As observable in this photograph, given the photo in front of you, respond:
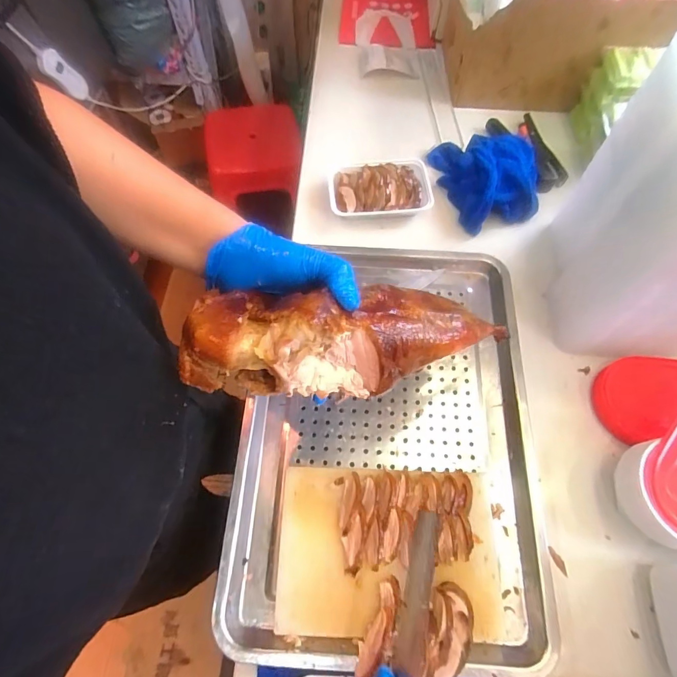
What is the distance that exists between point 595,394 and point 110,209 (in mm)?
594

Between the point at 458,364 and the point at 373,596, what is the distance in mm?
281

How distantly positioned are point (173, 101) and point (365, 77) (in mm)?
774

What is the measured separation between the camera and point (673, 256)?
0.397m

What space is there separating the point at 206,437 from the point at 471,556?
31.4 centimetres

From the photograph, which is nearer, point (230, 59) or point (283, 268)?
point (283, 268)

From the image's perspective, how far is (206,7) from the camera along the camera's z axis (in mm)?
1163

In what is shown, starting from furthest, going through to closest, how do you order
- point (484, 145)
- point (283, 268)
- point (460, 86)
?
1. point (460, 86)
2. point (484, 145)
3. point (283, 268)

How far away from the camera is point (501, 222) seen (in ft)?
2.116

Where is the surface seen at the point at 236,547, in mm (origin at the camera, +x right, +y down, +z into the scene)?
(-109, 224, 430)

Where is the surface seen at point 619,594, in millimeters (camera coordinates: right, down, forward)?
(314, 286, 450)

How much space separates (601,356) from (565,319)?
2.75 inches

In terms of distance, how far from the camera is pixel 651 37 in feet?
2.034

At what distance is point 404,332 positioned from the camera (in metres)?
0.326

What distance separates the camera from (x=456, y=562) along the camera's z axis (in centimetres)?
41.1

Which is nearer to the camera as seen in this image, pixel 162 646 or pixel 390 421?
pixel 390 421

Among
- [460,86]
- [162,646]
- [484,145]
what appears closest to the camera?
[484,145]

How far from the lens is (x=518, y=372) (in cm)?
51.0

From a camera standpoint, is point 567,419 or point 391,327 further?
point 567,419

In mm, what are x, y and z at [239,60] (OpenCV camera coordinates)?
(-311, -872, 1262)

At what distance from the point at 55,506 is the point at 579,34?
88.2cm

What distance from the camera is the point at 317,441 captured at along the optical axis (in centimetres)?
48.9

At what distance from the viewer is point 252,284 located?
32.3cm
